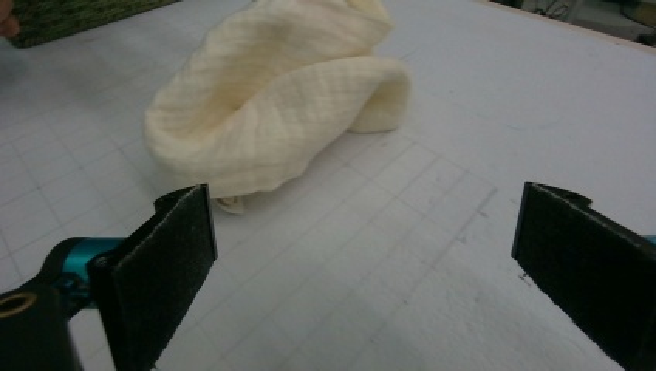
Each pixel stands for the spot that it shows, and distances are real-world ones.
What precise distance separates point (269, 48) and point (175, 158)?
7.8 cm

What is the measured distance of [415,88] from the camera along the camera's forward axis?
0.269 m

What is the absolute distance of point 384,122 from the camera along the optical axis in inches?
8.93

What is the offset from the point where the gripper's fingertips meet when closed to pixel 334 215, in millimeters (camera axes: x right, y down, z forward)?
(-5, 10, 74)

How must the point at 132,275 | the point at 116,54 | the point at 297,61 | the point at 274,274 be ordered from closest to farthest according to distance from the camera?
1. the point at 132,275
2. the point at 274,274
3. the point at 297,61
4. the point at 116,54

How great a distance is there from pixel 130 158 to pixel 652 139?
0.351 meters

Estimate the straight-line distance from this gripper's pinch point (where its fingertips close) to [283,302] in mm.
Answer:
69

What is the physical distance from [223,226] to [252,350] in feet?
0.220

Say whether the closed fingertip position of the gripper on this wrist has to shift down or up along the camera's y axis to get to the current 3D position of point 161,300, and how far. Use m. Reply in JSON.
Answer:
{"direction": "down", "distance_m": 0.018}

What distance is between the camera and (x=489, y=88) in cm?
27.1

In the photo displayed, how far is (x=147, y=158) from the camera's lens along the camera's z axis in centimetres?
21.6

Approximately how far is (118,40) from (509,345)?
39.4cm

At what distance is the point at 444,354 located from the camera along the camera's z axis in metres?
0.139

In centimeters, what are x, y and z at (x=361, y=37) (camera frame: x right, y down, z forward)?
(1.9, -8.3, 18.8)

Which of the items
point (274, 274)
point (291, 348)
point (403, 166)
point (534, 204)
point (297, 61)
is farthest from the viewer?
point (403, 166)

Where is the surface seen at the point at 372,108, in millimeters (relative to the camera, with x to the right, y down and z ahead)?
(28, -49, 216)

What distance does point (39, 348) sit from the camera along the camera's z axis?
0.046 metres

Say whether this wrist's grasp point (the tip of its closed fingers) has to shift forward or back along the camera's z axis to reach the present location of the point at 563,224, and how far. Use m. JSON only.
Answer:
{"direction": "back", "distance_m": 0.037}

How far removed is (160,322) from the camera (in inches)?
2.71

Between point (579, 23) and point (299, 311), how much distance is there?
245.0 centimetres

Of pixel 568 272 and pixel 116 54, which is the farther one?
pixel 116 54

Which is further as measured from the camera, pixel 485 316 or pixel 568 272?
pixel 485 316

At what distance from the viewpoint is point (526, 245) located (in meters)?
0.088

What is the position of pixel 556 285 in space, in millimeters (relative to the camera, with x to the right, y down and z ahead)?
(54, 24, 79)

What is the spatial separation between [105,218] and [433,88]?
0.244m

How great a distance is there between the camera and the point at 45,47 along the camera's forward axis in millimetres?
315

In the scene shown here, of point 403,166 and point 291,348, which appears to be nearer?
point 291,348
